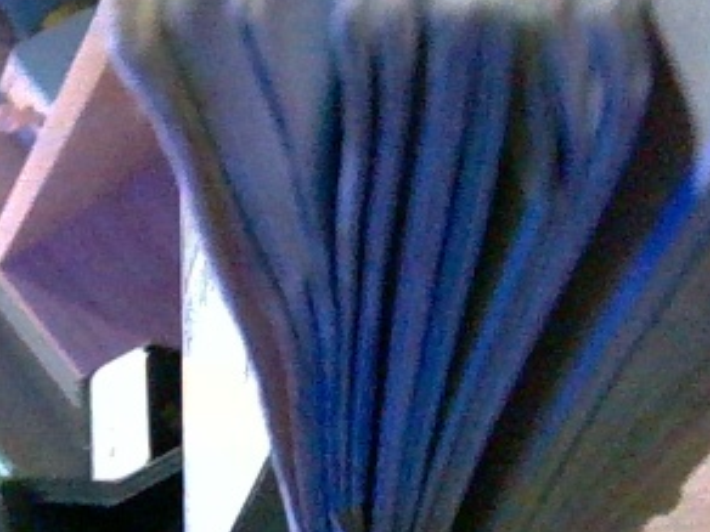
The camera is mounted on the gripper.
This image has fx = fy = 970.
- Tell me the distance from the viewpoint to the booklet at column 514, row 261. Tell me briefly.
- Relative to the camera, the booklet at column 514, row 261 sits at a depth of 2.3in.
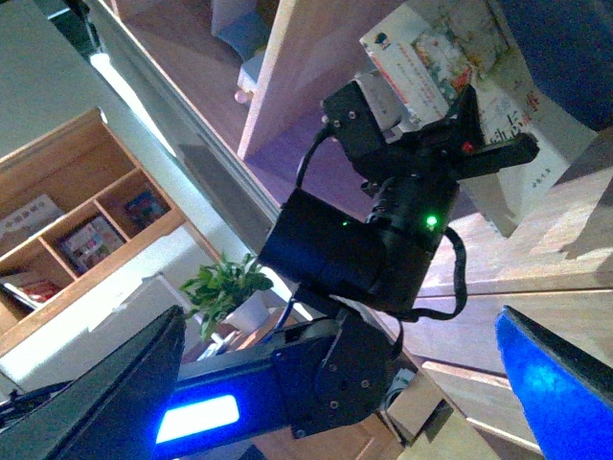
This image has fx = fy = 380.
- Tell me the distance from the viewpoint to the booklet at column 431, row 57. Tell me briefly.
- Relative to the camera, the booklet at column 431, row 57 sits at a depth of 12.4in.
